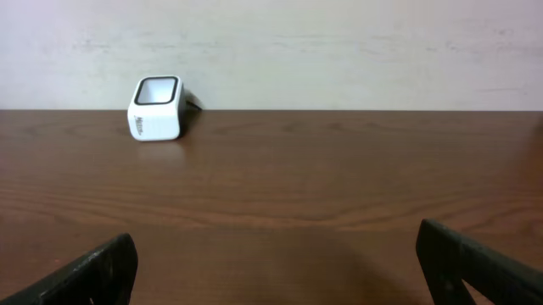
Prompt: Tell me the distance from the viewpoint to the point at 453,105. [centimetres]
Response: 57.6

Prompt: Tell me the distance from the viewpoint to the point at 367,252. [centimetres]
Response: 28.5

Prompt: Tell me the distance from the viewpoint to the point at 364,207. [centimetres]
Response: 34.1

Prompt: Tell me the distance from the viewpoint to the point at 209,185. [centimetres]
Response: 38.4

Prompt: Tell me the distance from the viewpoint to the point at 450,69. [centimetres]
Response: 53.8

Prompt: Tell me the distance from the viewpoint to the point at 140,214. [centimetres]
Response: 33.9

